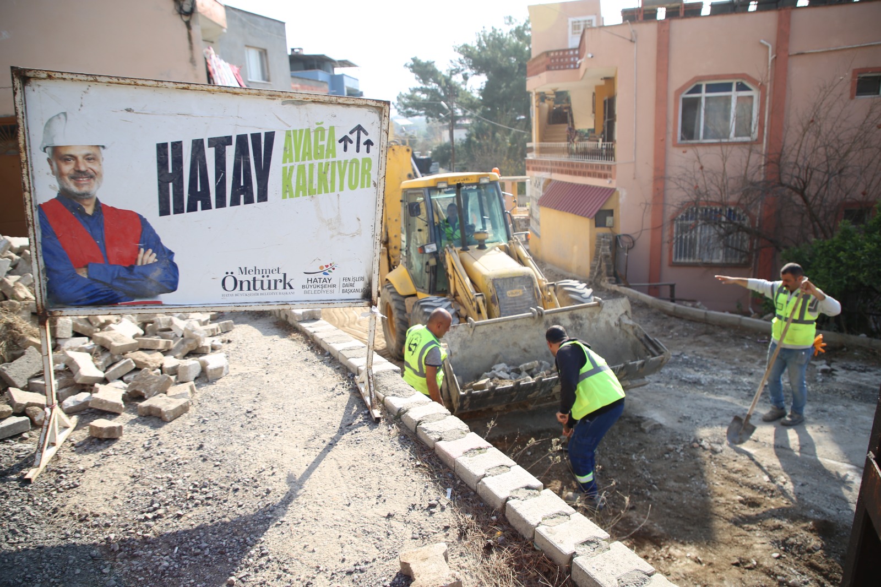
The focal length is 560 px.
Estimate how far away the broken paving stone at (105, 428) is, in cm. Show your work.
Endpoints: (89, 428), (122, 428)
Actual size ≈ 26.9 cm
Apparent size = 122 - 89 = 33 px
Distance from the camera = focal length × actual size / apparent size = 560 × 26.9 / 33 = 456.5 cm
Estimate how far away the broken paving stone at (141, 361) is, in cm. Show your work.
Endpoints: (124, 357), (164, 358)
Actual size ≈ 40.0 cm
Apparent size = √((164 - 124)² + (358 - 357)²) = 40 px
Distance from the camera = focal length × actual size / apparent size = 560 × 40.0 / 40 = 560.0 cm
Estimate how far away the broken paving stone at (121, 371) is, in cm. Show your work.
Endpoints: (105, 378), (133, 360)
Actual size ≈ 31.8 cm
Apparent size = √((133 - 105)² + (378 - 360)²) = 33 px
Distance from the camera = focal length × actual size / apparent size = 560 × 31.8 / 33 = 539.6 cm
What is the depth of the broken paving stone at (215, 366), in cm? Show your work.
Endpoints: (210, 353), (220, 378)
Actual size ≈ 27.8 cm
Apparent size = √((220 - 210)² + (378 - 353)²) = 27 px
Distance from the camera = focal length × actual size / apparent size = 560 × 27.8 / 27 = 576.6 cm
